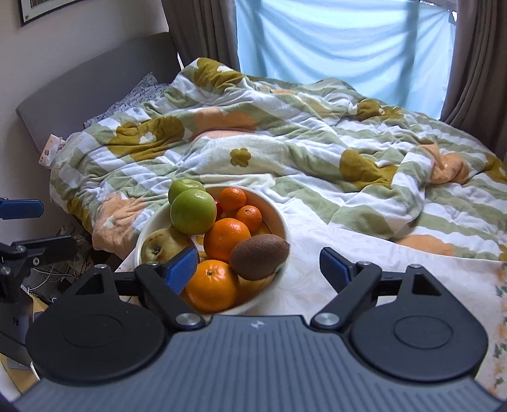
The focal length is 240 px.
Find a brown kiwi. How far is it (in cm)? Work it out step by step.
Location: (259, 256)
Opposite edges: (232, 269), (289, 244)
Size in the image = sqrt((289 - 232)**2 + (269 - 244)**2) = 62 px
Real size ~ 6.2 cm
Distance from the camera = focal length * real size / size in the image = 240 * 6.2 / 62 = 24.0 cm
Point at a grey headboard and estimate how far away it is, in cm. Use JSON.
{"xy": [89, 92], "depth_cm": 86.9}
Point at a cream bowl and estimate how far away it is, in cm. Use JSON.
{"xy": [281, 218], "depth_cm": 28.3}
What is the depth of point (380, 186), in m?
0.519
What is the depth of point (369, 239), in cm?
29.8
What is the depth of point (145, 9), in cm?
99.8
